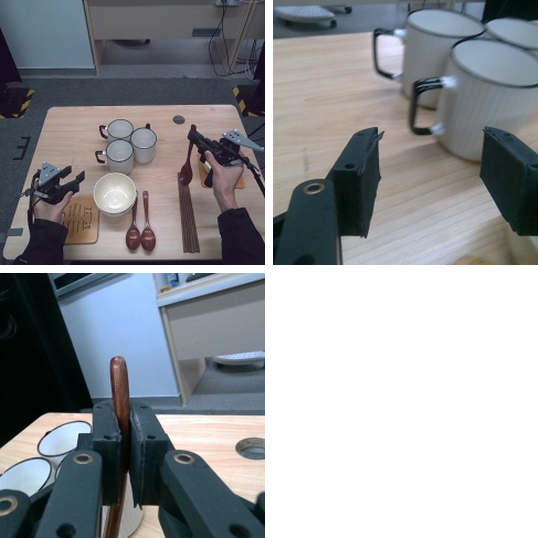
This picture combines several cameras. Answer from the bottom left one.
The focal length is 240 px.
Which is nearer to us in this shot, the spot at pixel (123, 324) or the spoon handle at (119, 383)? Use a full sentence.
Measured from the camera, the closer of the spot at pixel (123, 324) and the spoon handle at (119, 383) is the spoon handle at (119, 383).

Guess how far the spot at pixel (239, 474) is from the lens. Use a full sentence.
The distance between the lens and the spot at pixel (239, 474) is 0.332m.

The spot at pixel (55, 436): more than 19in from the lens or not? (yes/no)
No.

